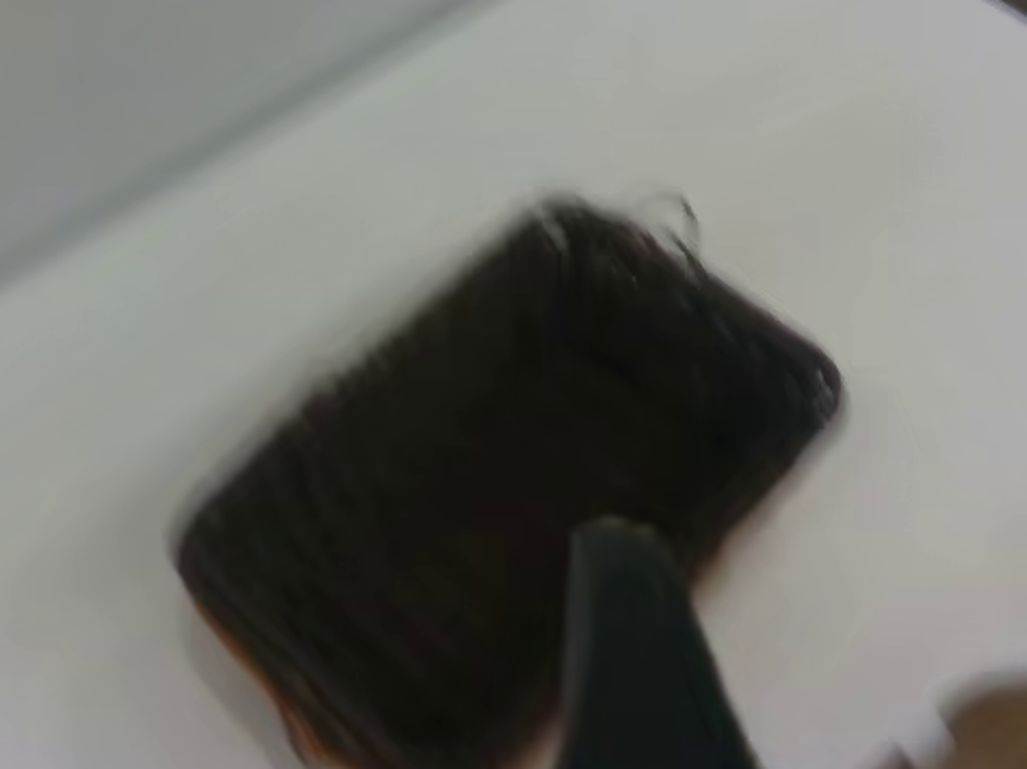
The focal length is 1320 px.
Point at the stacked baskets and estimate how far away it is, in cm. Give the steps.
Position in the image: (510, 484)
Opposite edges: (281, 708), (713, 276)
Apparent size = √((713 - 281)² + (708 - 276)²) = 611 px
Actual size ≈ 31.9 cm
Distance = focal length · actual size / apparent size = 1320 · 31.9 / 611 = 68.9 cm
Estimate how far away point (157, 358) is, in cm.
85.2
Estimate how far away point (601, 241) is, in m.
0.73
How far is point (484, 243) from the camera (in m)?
0.90
